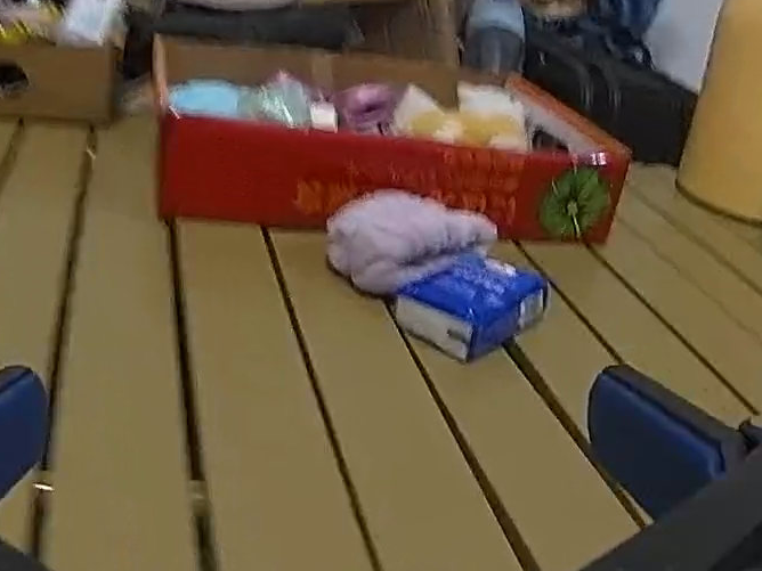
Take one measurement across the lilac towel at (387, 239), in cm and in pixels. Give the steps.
True size ≈ 7.9 cm
Edges: (333, 268), (449, 208)
Apparent size = √((449 - 333)² + (268 - 208)²) = 131 px
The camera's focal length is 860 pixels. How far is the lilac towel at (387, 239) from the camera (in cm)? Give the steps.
Depth = focal length × true size / apparent size = 860 × 7.9 / 131 = 51.9 cm
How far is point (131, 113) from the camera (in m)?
0.744
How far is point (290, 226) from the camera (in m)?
0.556
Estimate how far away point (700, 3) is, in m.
1.451
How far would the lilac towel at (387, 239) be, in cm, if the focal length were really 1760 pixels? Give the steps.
Depth = focal length × true size / apparent size = 1760 × 7.9 / 131 = 106.1 cm
